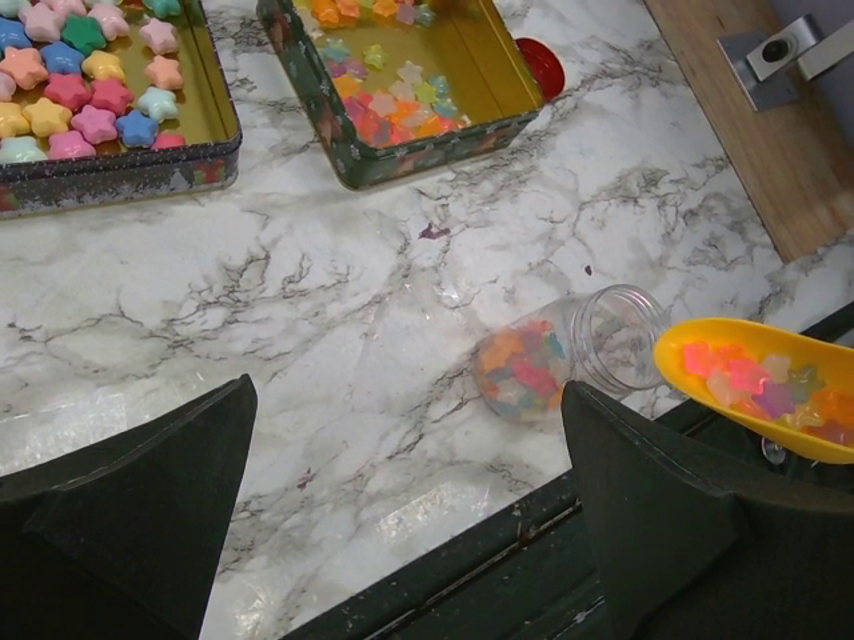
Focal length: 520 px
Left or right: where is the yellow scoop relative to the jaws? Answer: right
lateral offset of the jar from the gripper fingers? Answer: 95 millimeters to the right
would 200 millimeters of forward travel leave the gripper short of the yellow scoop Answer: no
